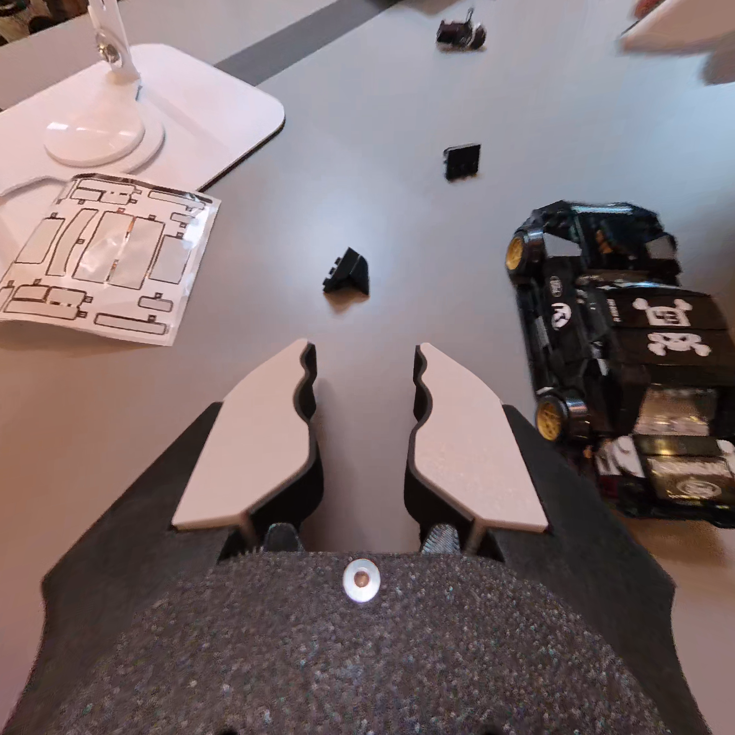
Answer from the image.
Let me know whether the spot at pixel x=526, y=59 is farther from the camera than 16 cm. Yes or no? yes
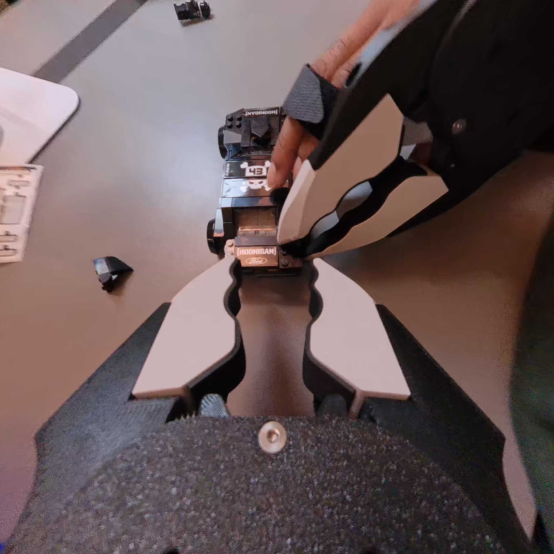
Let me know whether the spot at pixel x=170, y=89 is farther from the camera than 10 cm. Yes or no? yes
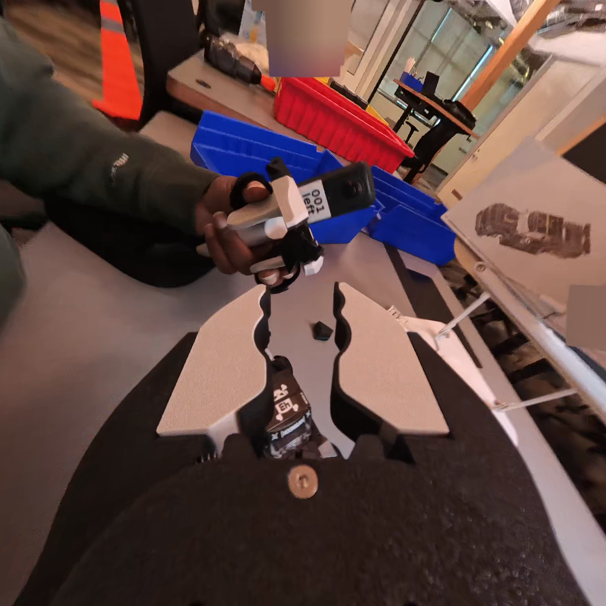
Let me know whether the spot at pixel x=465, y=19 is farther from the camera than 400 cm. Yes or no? yes
